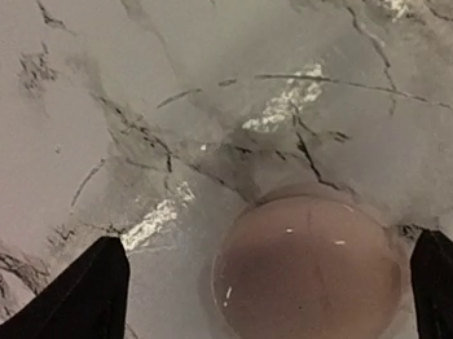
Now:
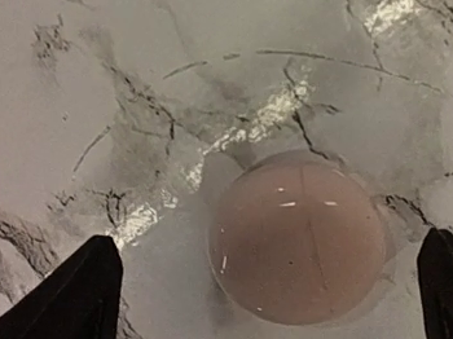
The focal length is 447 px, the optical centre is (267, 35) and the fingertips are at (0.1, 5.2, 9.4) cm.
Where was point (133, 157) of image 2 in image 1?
[131, 191]
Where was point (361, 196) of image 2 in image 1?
[375, 229]
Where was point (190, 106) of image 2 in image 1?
[187, 137]
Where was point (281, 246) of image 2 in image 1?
[287, 281]
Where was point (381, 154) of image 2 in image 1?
[396, 182]
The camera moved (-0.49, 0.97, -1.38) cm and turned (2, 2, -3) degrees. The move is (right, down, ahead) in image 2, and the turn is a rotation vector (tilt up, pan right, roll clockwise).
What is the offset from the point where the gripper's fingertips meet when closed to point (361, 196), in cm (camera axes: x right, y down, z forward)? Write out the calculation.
In image 1: (375, 229)
Lens distortion: too large to triangulate
Estimated depth ≈ 10.8 cm
Right of the camera ≈ 2.4 cm
Down from the camera ≈ 4.1 cm
Offset = (right, down, depth) − fingertips = (2.4, 4.1, 10.8) − (0.1, 5.2, 9.4) = (2.3, -1.1, 1.4) cm
Between the fingers? no
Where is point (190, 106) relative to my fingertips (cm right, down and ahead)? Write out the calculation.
In image 1: (187, 137)
Lens distortion: small
With the camera's turn undone = (187, 137) rotated by (-2, -2, 3) degrees = (164, 150)
Disparity in y = 150 − 106 = 44 px
Pixels from centre = 150 − 35 = 115 px
Depth = (focal length × move down − pixels from centre × move ahead) / disparity = (447 × 0.97 − 115 × (-1.38)) / 44 = (433.59 − (-158.7)) / 44 = 592.29 / 44 = 13.5 cm
Right of the camera = (x − centre x) × depth / focal length = (190 − 267) × 13.5 / 447 = -2.3 cm
Down from the camera = (y − centre y) × depth / focal length = (106 − 35) × 13.5 / 447 = 2.1 cm
Offset = (right, down, depth) − fingertips = (-2.3, 2.1, 13.5) − (0.1, 5.2, 9.4) = (-2.4, -3.1, 4.1) cm
Between the fingers? no
